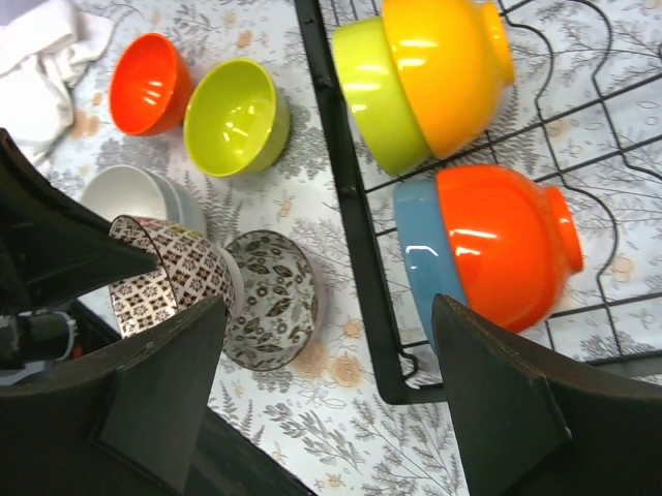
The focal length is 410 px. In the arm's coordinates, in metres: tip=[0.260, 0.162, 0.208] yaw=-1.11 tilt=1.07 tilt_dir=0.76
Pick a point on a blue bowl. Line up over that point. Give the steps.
Blue bowl: pixel (432, 274)
Spot straight below the gripper: (447, 302)
Gap right in the image ~ 0.019 m, after correcting for the viewing angle (in raw pixels, the point is left of the landing spot)
Gap up in the image ~ 0.015 m
Image right, in the arm's axes = (cos(yaw), sin(yaw)) = (cos(-1.11), sin(-1.11)) = (0.445, -0.896)
Image up, in the arm's axes = (-sin(yaw), cos(yaw)) = (0.896, 0.445)
Move = gap right * image right + gap up * image up = 0.019 * (0.445, -0.896) + 0.015 * (0.896, 0.445) = (0.022, -0.010) m
Target = tip + move = (0.260, 0.162) + (0.022, -0.010) = (0.282, 0.152) m
Distance to move = sqrt(0.022**2 + (-0.010)**2) = 0.024 m
Lined up before moving (within 0.02 m)? 0.024 >= 0.02, so no
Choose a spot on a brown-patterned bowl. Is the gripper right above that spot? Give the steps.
Brown-patterned bowl: pixel (191, 273)
Spot straight below the gripper: (447, 302)
Gap right in the image ~ -0.119 m
Gap up in the image ~ 0.018 m
Image right, in the arm's axes = (cos(yaw), sin(yaw)) = (cos(-1.11), sin(-1.11)) = (0.445, -0.896)
Image up, in the arm's axes = (-sin(yaw), cos(yaw)) = (0.896, 0.445)
Move = gap right * image right + gap up * image up = -0.119 * (0.445, -0.896) + 0.018 * (0.896, 0.445) = (-0.037, 0.115) m
Target = tip + move = (0.260, 0.162) + (-0.037, 0.115) = (0.223, 0.277) m
Distance to move = sqrt((-0.037)**2 + 0.115**2) = 0.121 m
Lined up (within 0.02 m)? 0.121 >= 0.02, so no
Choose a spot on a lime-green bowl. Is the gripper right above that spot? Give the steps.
Lime-green bowl: pixel (238, 116)
Spot straight below the gripper: (447, 302)
Gap right in the image ~ -0.206 m
Gap up in the image ~ 0.192 m
Image right, in the arm's axes = (cos(yaw), sin(yaw)) = (cos(-1.11), sin(-1.11)) = (0.445, -0.896)
Image up, in the arm's axes = (-sin(yaw), cos(yaw)) = (0.896, 0.445)
Move = gap right * image right + gap up * image up = -0.206 * (0.445, -0.896) + 0.192 * (0.896, 0.445) = (0.080, 0.270) m
Target = tip + move = (0.260, 0.162) + (0.080, 0.270) = (0.340, 0.432) m
Distance to move = sqrt(0.080**2 + 0.270**2) = 0.282 m
Lined up (within 0.02 m)? 0.282 >= 0.02, so no
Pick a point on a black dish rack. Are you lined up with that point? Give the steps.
Black dish rack: pixel (389, 353)
Spot straight below the gripper: (447, 302)
Gap right in the image ~ -0.030 m
Gap up in the image ~ -0.035 m
Image right, in the arm's axes = (cos(yaw), sin(yaw)) = (cos(-1.11), sin(-1.11)) = (0.445, -0.896)
Image up, in the arm's axes = (-sin(yaw), cos(yaw)) = (0.896, 0.445)
Move = gap right * image right + gap up * image up = -0.030 * (0.445, -0.896) + (-0.035) * (0.896, 0.445) = (-0.045, 0.011) m
Target = tip + move = (0.260, 0.162) + (-0.045, 0.011) = (0.215, 0.173) m
Distance to move = sqrt((-0.045)**2 + 0.011**2) = 0.046 m
Lined up (within 0.02 m)? 0.046 >= 0.02, so no
